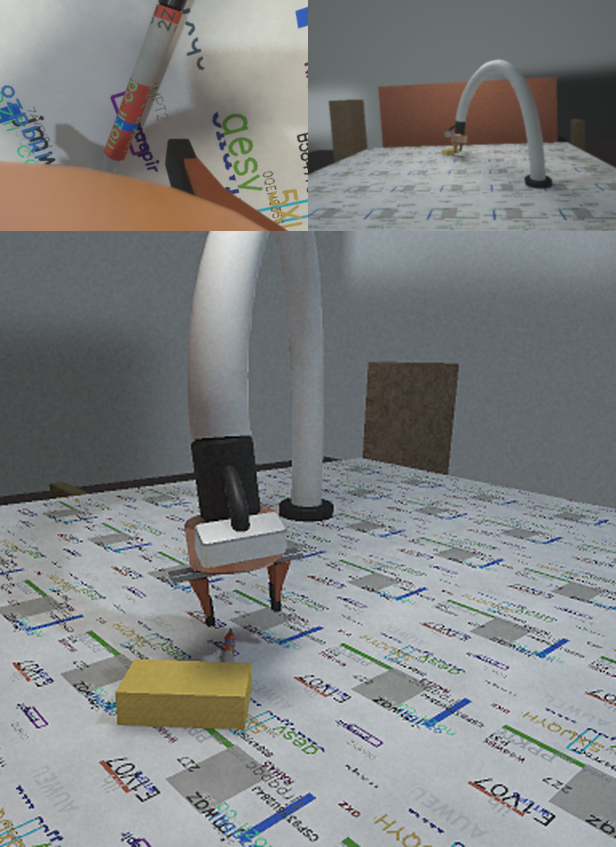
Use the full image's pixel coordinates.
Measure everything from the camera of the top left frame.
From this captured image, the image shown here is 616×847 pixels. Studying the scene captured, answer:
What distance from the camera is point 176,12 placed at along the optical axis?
9.3 centimetres

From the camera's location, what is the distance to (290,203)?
0.455ft

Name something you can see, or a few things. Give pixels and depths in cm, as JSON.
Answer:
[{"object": "pen", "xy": [146, 70], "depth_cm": 10.0}]

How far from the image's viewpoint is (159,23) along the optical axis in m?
0.094

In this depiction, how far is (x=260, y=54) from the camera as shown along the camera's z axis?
0.361ft

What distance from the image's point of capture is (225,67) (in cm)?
11.1

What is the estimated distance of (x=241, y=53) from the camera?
0.110m

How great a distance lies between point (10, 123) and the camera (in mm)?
117

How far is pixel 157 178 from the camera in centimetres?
13.1
